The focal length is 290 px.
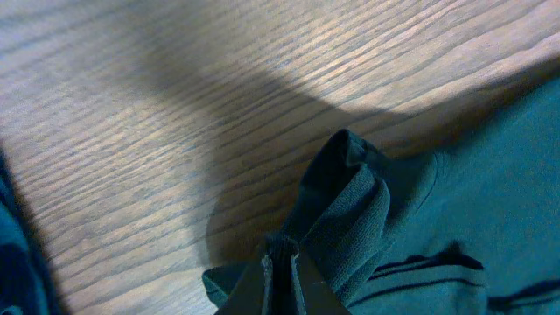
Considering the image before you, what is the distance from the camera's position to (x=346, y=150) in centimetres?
20.2

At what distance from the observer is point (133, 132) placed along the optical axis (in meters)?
0.207

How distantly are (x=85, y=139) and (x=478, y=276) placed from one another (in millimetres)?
330

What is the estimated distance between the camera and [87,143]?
204mm

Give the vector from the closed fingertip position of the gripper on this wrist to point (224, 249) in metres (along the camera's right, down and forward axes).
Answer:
(-0.044, 0.038, 0.125)

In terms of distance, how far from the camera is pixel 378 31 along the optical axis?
0.217 m

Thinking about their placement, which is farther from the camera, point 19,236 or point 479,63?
point 479,63

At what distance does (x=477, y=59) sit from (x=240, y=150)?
203mm

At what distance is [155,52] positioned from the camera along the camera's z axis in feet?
0.668

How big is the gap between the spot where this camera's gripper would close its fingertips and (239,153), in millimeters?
130

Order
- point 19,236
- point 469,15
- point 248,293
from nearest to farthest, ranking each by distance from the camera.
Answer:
point 248,293 → point 19,236 → point 469,15

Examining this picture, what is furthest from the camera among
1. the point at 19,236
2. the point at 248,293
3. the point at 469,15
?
the point at 469,15

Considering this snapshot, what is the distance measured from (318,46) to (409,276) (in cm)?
19.8

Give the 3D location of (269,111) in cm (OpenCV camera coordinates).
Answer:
(-0.9, -3.5, 21.5)

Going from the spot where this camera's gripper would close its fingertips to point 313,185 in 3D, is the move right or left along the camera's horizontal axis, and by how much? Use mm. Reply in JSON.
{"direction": "right", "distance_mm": 23}

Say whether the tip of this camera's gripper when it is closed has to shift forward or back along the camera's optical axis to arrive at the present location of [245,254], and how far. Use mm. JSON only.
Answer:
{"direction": "forward", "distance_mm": 127}

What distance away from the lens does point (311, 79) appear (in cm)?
21.6

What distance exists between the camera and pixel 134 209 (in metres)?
0.212

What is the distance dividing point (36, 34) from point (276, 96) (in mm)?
172

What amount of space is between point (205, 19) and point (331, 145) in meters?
0.129

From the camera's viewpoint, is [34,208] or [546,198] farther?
[546,198]

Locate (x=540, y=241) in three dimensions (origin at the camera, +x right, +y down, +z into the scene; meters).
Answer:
(0.222, 0.072, 0.242)

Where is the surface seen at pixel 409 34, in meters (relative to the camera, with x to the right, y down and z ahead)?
(0.099, -0.096, 0.220)

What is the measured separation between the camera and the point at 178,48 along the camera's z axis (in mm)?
205

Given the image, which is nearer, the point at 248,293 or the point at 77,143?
the point at 248,293

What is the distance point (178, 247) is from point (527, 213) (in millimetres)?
289

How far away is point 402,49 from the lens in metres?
0.220
